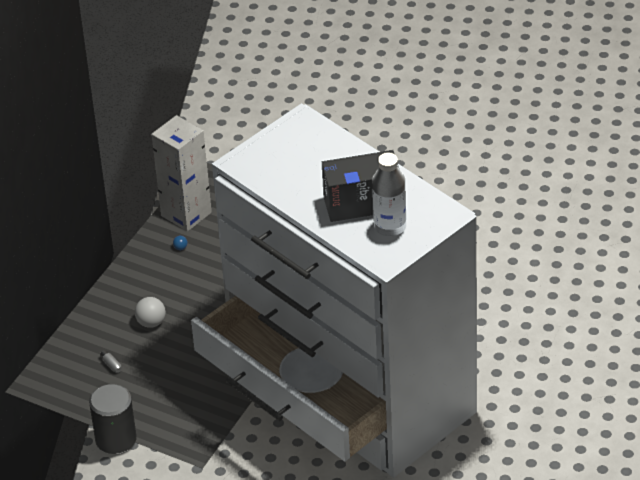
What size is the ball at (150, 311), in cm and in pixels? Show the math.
True span ≈ 5.5 cm
Opposite edges: (150, 297), (150, 327)
Apparent span = 327 - 297 = 30 px
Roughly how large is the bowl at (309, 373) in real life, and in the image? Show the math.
True span ≈ 9.9 cm
Opposite edges: (285, 356), (329, 387)
Apparent span = √((329 - 285)² + (387 - 356)²) = 54 px
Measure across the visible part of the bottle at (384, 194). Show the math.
True span ≈ 5.2 cm
Opposite edges: (373, 194), (405, 194)
Apparent span = 405 - 373 = 32 px
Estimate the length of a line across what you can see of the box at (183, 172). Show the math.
True span ≈ 9.4 cm
Opposite edges: (157, 175), (206, 171)
Apparent span = √((206 - 157)² + (175 - 171)²) = 49 px
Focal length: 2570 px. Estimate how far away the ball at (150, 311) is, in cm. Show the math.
Distance = focal length × true span / apparent span = 2570 × 5.5 / 30 = 471.2 cm
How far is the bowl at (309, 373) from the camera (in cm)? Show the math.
Distance = focal length × true span / apparent span = 2570 × 9.9 / 54 = 471.2 cm
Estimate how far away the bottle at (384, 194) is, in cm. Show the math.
Distance = focal length × true span / apparent span = 2570 × 5.2 / 32 = 417.6 cm
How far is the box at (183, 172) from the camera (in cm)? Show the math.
Distance = focal length × true span / apparent span = 2570 × 9.4 / 49 = 493.0 cm
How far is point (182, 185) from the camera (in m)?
4.881
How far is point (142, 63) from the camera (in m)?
6.771
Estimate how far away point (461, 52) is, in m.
5.318
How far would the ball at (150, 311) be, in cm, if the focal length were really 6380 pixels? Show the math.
Distance = focal length × true span / apparent span = 6380 × 5.5 / 30 = 1169.7 cm
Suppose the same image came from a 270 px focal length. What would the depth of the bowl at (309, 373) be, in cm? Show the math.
Distance = focal length × true span / apparent span = 270 × 9.9 / 54 = 49.5 cm
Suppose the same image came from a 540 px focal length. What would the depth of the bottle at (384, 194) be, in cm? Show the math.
Distance = focal length × true span / apparent span = 540 × 5.2 / 32 = 87.8 cm
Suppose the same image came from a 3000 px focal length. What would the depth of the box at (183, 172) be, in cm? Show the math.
Distance = focal length × true span / apparent span = 3000 × 9.4 / 49 = 575.5 cm
